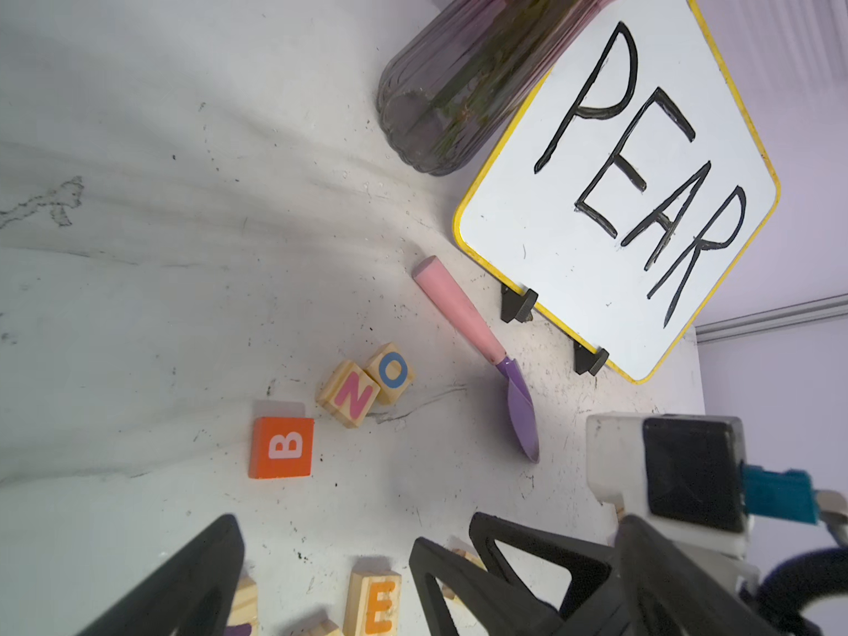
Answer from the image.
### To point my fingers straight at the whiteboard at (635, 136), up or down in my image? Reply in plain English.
Go up.

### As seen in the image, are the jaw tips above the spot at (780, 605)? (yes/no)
Yes.

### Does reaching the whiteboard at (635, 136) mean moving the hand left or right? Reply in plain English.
For the whiteboard at (635, 136), it's right.

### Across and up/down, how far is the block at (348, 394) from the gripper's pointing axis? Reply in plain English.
It's 54 mm left and 54 mm down.

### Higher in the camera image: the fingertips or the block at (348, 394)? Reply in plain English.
In the camera image, the block at (348, 394) appears higher than the fingertips.

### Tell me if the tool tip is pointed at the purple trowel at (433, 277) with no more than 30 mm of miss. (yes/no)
yes

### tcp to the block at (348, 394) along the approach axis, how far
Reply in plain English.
The block at (348, 394) is 130 mm ahead.

